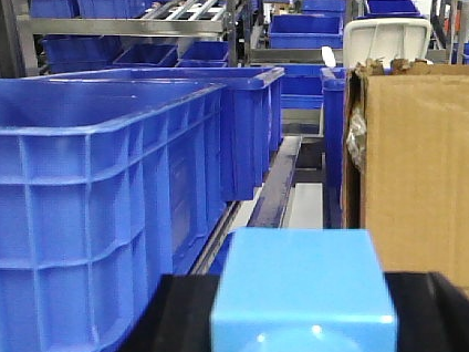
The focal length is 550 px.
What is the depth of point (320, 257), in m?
0.10
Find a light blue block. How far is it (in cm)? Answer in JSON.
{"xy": [304, 320], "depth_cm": 8.3}
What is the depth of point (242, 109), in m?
0.69
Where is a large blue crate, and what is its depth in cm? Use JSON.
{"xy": [66, 174], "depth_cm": 29.7}
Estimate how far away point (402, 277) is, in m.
0.11
